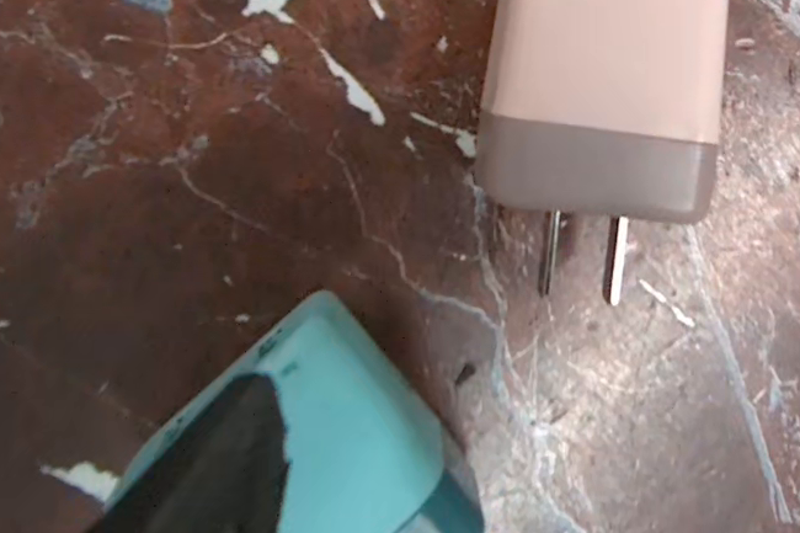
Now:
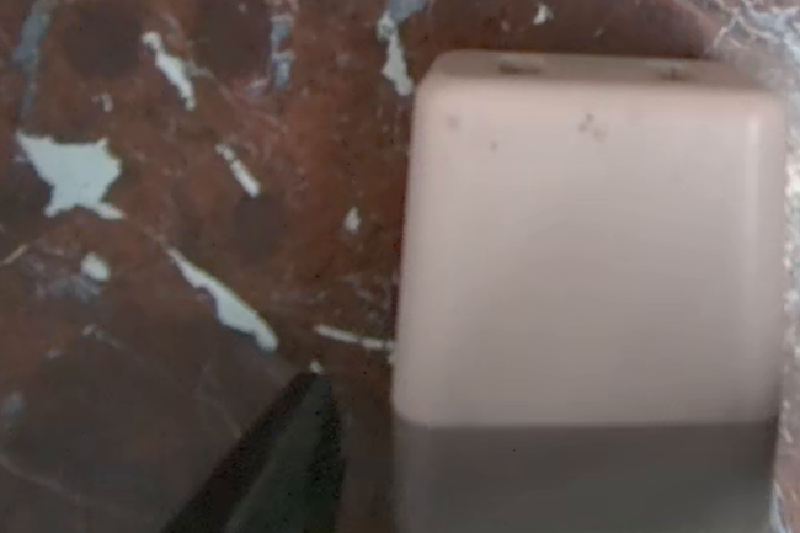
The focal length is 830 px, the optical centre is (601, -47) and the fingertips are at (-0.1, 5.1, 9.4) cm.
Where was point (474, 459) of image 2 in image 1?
[543, 140]
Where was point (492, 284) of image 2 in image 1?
[561, 39]
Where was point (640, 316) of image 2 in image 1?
[645, 71]
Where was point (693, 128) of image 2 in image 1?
out of view
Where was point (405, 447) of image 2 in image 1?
[497, 136]
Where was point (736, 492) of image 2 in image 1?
[694, 183]
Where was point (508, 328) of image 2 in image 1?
[567, 66]
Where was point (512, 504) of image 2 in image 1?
[563, 174]
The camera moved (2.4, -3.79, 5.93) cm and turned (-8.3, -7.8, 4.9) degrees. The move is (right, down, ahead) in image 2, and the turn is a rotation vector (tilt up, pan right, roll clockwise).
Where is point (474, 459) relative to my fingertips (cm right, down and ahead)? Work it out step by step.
Match in image 1: (543, 140)
Lens distortion: small
Corrected for the turn = (543, 140) rotated by (8.3, 7.8, -4.9) degrees = (667, 16)
Disparity in y = 16 - 459 = -443 px
Pixels from centre = 16 - (-47) = 63 px
Depth = (focal length * move down - pixels from centre * move ahead) / disparity = (830 * (-3.79) - 63 * 5.93) / (-443) = (-3145.7 - 373.59) / (-443) = -3519.29 / (-443) = 7.9 cm
Right of the camera ~ -1.2 cm
Down from the camera ~ 4.5 cm
From the fingertips = (right, down, depth) - fingertips = (-1.2, 4.5, 7.9) - (-0.1, 5.1, 9.4) = (-1.1, -0.6, -1.5) cm
Between the fingers? maybe
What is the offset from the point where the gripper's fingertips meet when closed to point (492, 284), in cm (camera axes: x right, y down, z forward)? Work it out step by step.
Match in image 1: (561, 39)
Lens distortion: small
Corrected for the turn = (561, 39) rotated by (8.3, 7.8, -4.9) degrees = (677, -83)
Disparity in y = -83 - 284 = -367 px
Pixels from centre = -83 - (-47) = -36 px
Depth = (focal length * move down - pixels from centre * move ahead) / disparity = (830 * (-3.79) - (-36) * 5.93) / (-367) = (-3145.7 - (-213.48)) / (-367) = -2932.22 / (-367) = 8.0 cm
Right of the camera ~ -1.1 cm
Down from the camera ~ 3.0 cm
From the fingertips = (right, down, depth) - fingertips = (-1.1, 3.0, 8.0) - (-0.1, 5.1, 9.4) = (-1.0, -2.1, -1.4) cm
Between the fingers? no
